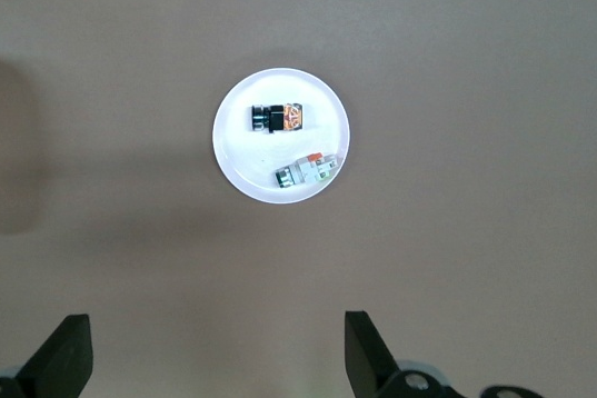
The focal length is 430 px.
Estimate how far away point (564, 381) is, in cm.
64.7
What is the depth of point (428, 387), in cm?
10.1
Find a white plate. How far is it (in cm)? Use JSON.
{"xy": [255, 162], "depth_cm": 60.2}
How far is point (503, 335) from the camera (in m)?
0.637
